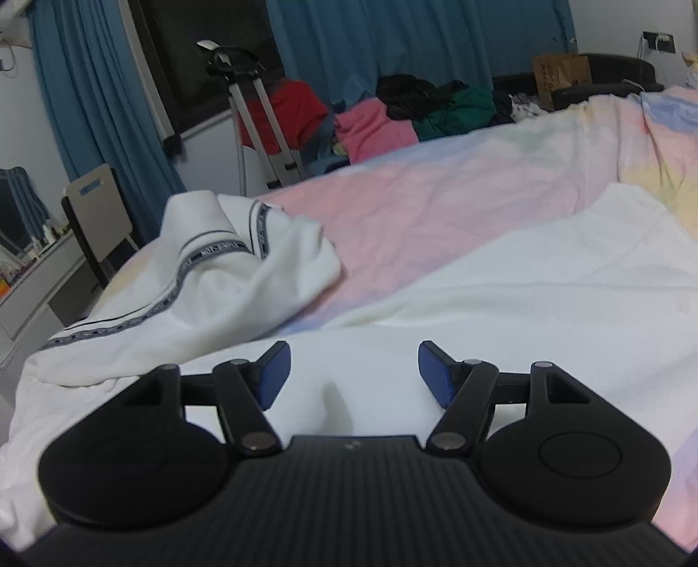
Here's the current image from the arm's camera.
Judging from the image, how far is pixel x=347, y=74 from pixel x=301, y=22? Answer in m. Return JSON.
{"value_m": 0.38}
Say the depth of pixel x=158, y=149. Answer in m. Return JSON.
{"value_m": 1.46}
Where along the depth axis is pixel x=479, y=102, counting from the camera? Answer in m. Return JSON.
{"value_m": 0.95}
What is the distance between the camera and pixel x=416, y=111? Answer in m. Return JSON.
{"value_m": 1.11}
Depth check: is pixel x=207, y=184 in front of pixel x=347, y=74 from the camera's point of view? Return JSON.
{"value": false}
Which one is more in the foreground, pixel x=301, y=22 or pixel x=135, y=197? Return JSON.
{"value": "pixel x=301, y=22"}
